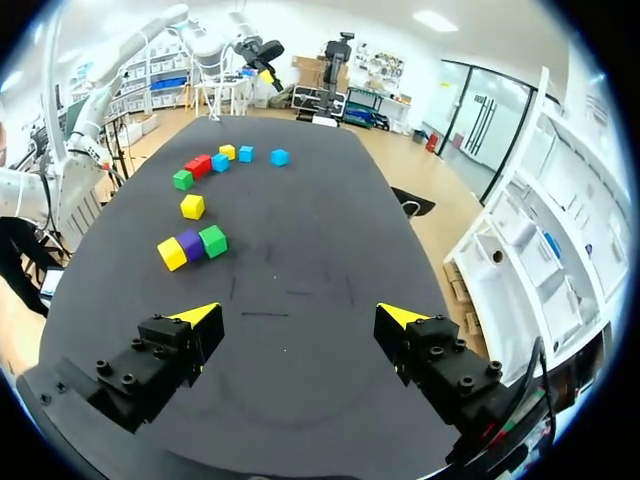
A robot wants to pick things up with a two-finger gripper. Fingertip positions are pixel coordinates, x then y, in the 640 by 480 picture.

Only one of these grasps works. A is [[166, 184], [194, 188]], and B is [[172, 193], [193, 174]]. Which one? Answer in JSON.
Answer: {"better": "A", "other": "blocked"}

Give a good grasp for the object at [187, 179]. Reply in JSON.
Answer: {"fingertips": [[169, 181], [198, 185]]}

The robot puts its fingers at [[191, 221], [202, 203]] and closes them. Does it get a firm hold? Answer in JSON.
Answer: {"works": true}

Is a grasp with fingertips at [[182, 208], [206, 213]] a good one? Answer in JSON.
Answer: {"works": true}

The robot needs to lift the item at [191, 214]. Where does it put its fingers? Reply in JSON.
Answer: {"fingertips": [[172, 219], [214, 202]]}

